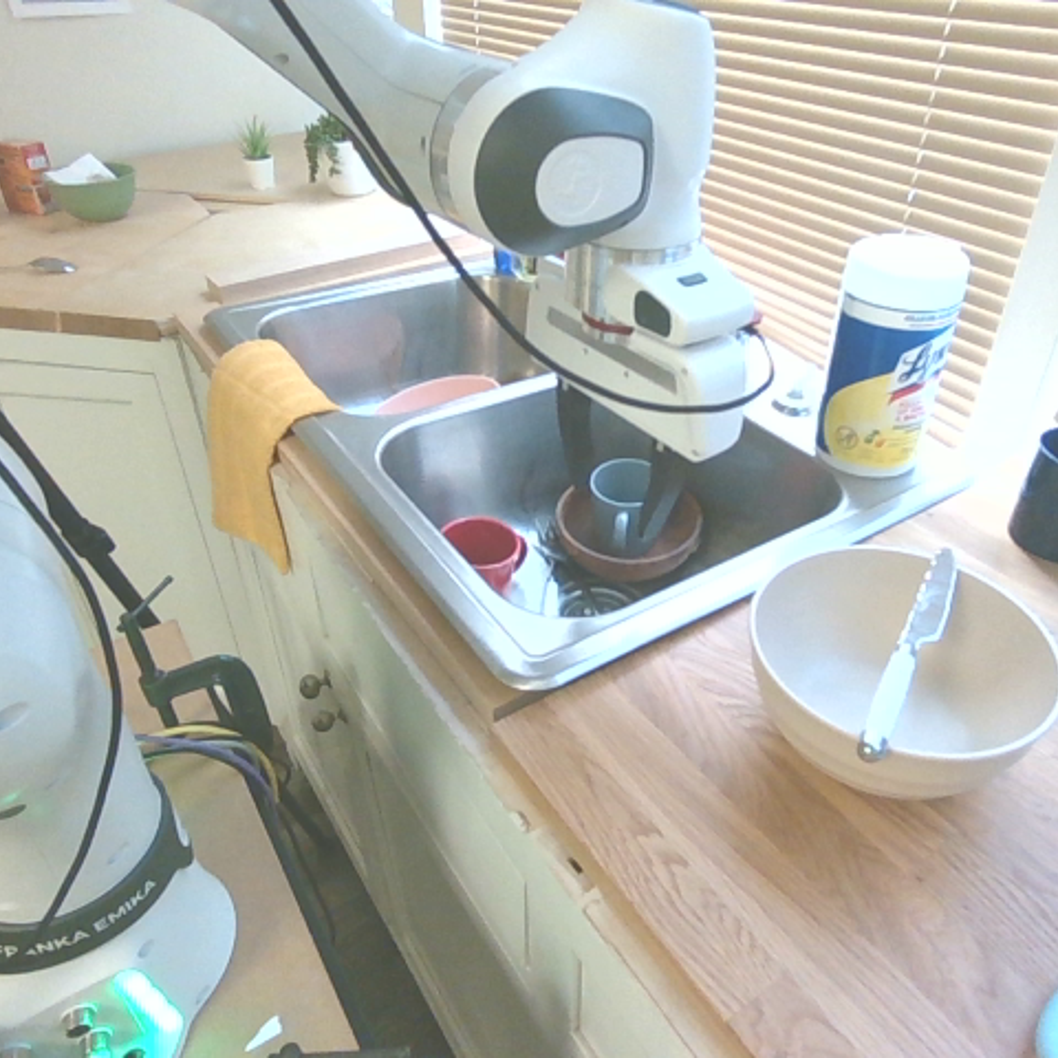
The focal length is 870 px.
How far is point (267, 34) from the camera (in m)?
0.436
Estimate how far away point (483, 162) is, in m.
0.435
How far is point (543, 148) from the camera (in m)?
0.430
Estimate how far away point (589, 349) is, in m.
0.614
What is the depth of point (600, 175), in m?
0.454
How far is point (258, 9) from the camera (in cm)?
42.3
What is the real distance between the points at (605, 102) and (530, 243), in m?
0.079
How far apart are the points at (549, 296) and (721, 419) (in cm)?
17.0
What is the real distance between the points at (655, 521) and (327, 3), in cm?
38.1
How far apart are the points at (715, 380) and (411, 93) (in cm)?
23.8
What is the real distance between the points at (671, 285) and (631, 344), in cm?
6.3
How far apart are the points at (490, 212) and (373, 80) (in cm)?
11.8
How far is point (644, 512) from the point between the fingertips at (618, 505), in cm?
4.9
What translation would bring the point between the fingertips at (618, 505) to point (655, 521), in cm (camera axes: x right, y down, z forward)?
2.5, 1.3, -4.5
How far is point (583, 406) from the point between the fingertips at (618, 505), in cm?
8.3
